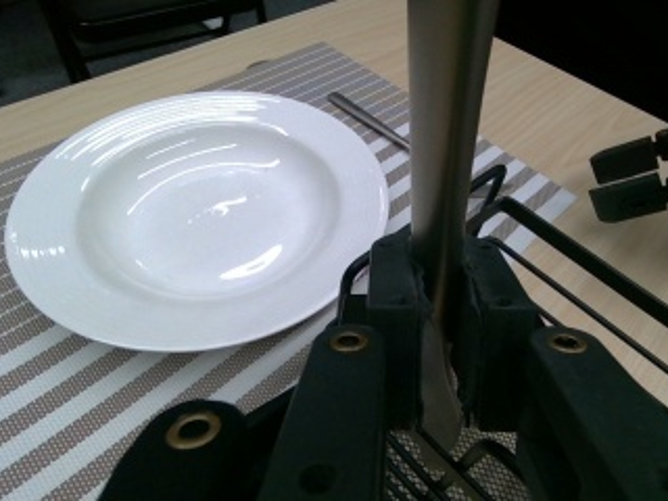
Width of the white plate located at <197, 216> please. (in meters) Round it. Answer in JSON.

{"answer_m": 0.20}

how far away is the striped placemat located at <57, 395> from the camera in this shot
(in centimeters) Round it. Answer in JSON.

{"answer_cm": 22}

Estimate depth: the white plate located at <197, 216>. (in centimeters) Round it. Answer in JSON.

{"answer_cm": 29}

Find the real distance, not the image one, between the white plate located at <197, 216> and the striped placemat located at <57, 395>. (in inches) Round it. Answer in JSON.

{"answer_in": 5}

